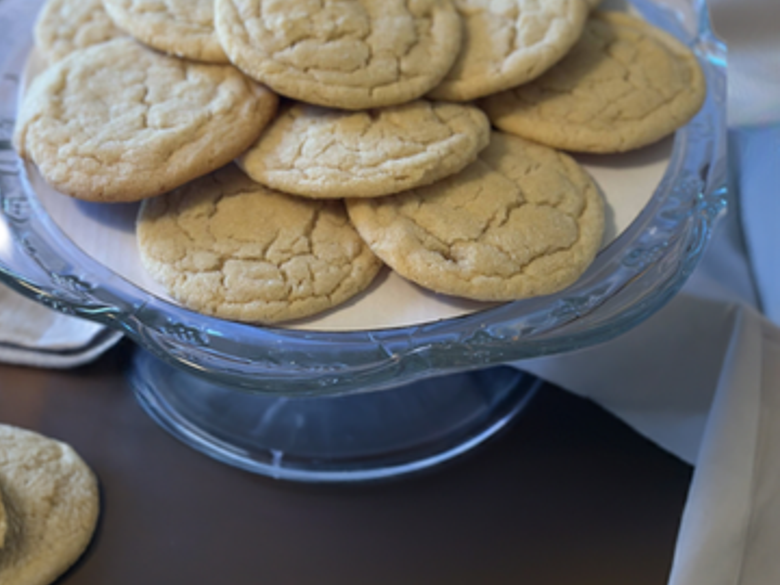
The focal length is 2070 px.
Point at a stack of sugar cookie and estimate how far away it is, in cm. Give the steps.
Pixel: (349, 100)
Edges: (24, 107), (700, 94)
Apparent span = √((700 - 24)² + (107 - 94)²) = 676 px
Actual span ≈ 21.4 cm
Depth = focal length · actual span / apparent span = 2070 · 21.4 / 676 = 65.5 cm
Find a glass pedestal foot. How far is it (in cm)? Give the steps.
Pixel: (330, 423)
Edges: (139, 401), (503, 423)
Apparent span = √((503 - 139)² + (423 - 401)²) = 365 px
Actual span ≈ 12.3 cm
Depth = focal length · actual span / apparent span = 2070 · 12.3 / 365 = 69.8 cm
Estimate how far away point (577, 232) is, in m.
0.64
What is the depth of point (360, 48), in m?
0.65
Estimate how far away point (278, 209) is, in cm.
64.6
